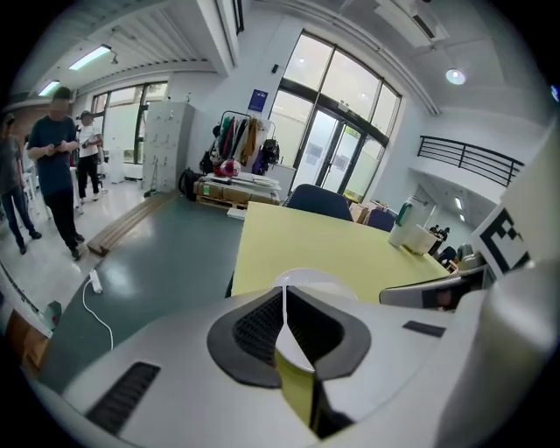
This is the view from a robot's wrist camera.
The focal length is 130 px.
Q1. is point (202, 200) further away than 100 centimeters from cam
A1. Yes

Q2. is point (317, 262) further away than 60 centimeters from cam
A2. No

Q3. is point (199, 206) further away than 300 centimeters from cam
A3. No

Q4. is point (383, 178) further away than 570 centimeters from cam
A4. No

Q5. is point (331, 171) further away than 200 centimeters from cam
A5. Yes

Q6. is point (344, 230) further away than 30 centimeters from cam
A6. Yes

